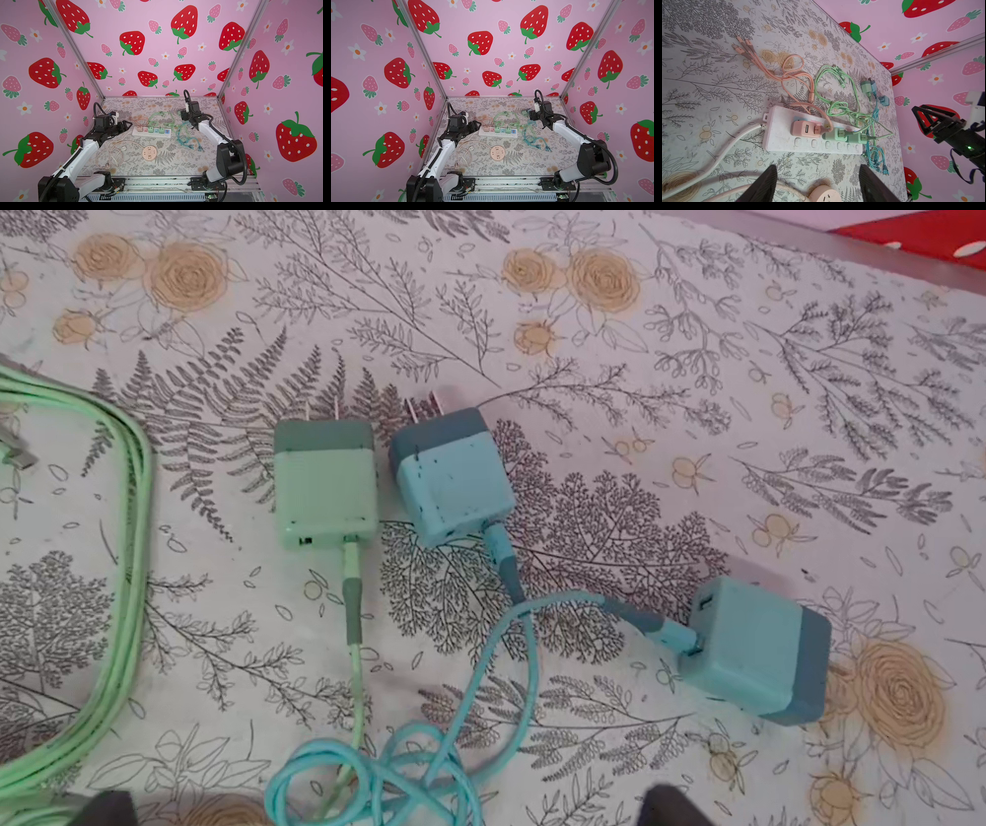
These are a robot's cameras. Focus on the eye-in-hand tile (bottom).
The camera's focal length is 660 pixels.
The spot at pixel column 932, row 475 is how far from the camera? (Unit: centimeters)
Its depth is about 36.8 centimeters.

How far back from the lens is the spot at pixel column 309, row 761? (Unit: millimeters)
209 millimeters.

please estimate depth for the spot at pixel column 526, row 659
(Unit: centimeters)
Roughly 28.2 centimeters.

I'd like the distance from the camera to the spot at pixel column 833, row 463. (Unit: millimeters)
Depth: 356 millimeters.

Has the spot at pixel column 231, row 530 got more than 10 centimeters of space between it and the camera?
yes

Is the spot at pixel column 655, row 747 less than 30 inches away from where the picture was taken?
yes

